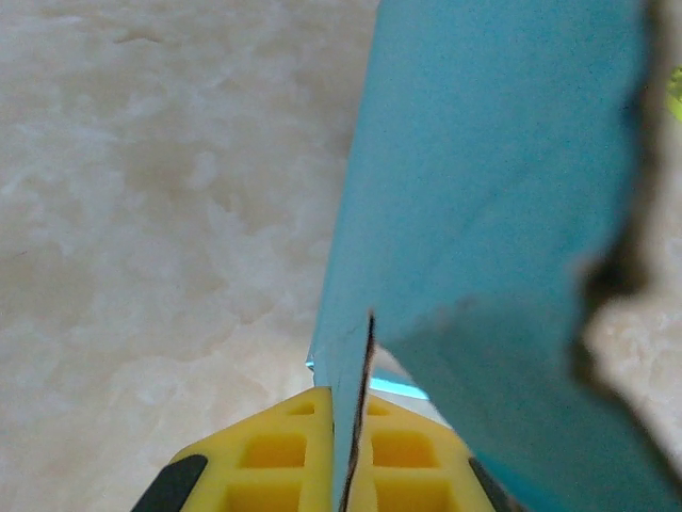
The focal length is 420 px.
**Of the surface at (248, 385) and the surface at (134, 109), which sits deeper in the scene?
A. the surface at (248, 385)
B. the surface at (134, 109)**
B

**Of the surface at (258, 188) and the surface at (147, 436), which sits deeper in the scene?
A. the surface at (147, 436)
B. the surface at (258, 188)**
B

**Of the surface at (264, 234) and the surface at (340, 47), which sits deeper in the scene?
A. the surface at (340, 47)
B. the surface at (264, 234)**
A

**For this image, determine the depth of the surface at (93, 473).
A. 1.3 inches
B. 7.2 inches
C. 4.1 inches
D. 2.3 inches**
B

**I'd like to know the distance between the surface at (258, 188) and the surface at (264, 234).
A. 1.7 inches
B. 1.1 inches**
B

